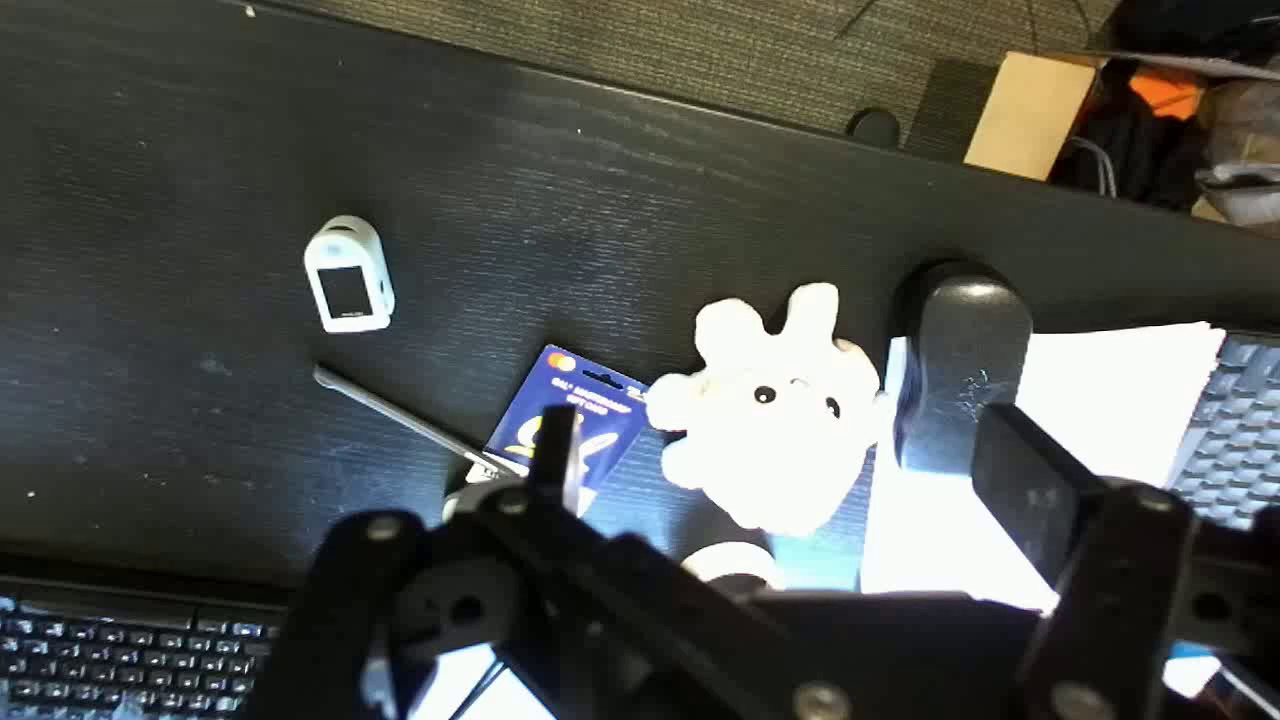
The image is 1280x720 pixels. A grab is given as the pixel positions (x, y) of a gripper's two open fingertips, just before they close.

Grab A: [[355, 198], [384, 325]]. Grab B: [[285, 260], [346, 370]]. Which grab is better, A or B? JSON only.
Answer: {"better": "A", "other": "slips"}

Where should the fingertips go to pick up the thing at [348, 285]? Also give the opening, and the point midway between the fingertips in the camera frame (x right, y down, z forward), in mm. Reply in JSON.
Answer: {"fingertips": [[332, 193], [383, 331]], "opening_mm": 89, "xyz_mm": [-167, -57, 431]}

